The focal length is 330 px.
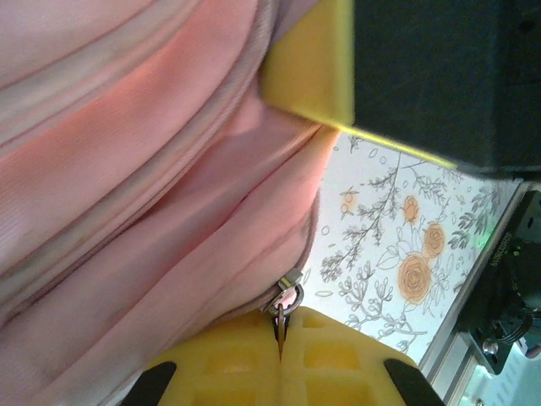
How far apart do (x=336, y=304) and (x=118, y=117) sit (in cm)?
18.3

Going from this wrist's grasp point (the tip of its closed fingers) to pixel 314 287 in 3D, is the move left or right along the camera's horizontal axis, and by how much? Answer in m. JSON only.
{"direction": "right", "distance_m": 0.025}

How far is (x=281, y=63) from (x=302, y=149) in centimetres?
2.6

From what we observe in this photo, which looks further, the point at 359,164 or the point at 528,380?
the point at 528,380

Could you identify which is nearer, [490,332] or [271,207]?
[271,207]

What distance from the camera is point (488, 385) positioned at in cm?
30.5

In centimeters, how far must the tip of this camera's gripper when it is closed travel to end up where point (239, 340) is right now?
2.4

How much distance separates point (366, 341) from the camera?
0.232 ft

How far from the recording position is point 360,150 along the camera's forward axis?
246 mm

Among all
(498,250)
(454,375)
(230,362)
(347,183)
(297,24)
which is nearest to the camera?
(230,362)

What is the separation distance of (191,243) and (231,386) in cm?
4.5

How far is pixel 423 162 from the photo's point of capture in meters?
0.281

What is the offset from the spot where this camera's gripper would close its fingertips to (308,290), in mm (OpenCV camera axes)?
(21, 22, 120)

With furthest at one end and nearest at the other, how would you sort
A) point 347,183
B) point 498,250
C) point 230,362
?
point 498,250 → point 347,183 → point 230,362

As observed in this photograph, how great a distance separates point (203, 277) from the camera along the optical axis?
0.285 feet

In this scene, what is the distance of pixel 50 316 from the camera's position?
87mm

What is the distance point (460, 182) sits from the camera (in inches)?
12.04

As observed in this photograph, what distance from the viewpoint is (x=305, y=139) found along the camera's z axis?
102mm

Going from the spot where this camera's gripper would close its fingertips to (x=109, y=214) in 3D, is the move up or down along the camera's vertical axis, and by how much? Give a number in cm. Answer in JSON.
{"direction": "up", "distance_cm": 3.1}

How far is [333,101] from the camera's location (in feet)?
0.256

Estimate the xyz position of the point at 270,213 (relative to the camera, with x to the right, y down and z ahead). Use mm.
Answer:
(-1, 3, 95)

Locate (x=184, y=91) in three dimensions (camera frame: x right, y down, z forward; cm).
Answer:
(-2.7, -3.4, 10.0)

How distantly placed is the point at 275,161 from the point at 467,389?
31.1 centimetres

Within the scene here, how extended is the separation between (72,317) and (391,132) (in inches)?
3.68

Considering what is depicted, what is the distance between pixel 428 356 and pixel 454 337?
0.039 meters

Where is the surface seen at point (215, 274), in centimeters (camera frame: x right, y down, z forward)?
(-1.6, 1.9, 8.8)

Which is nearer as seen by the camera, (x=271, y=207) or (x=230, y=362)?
(x=230, y=362)
